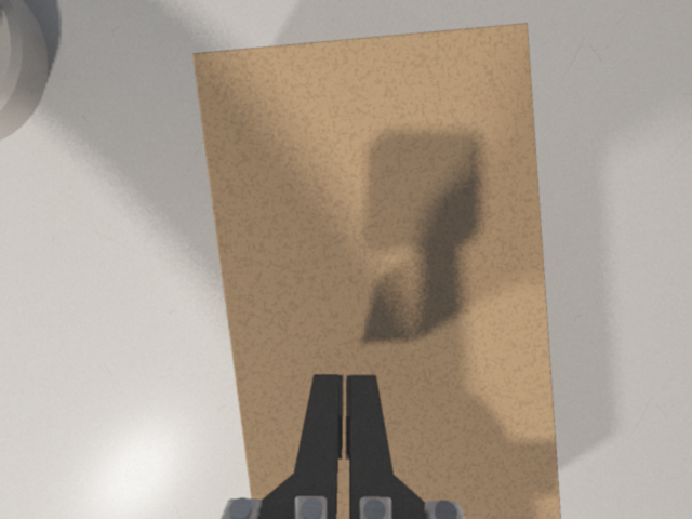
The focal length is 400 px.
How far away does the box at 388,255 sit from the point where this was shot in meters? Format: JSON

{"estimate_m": 0.150}

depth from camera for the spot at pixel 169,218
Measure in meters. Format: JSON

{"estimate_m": 0.211}

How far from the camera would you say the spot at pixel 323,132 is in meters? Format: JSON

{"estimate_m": 0.146}

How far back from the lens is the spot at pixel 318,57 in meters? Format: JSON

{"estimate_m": 0.144}

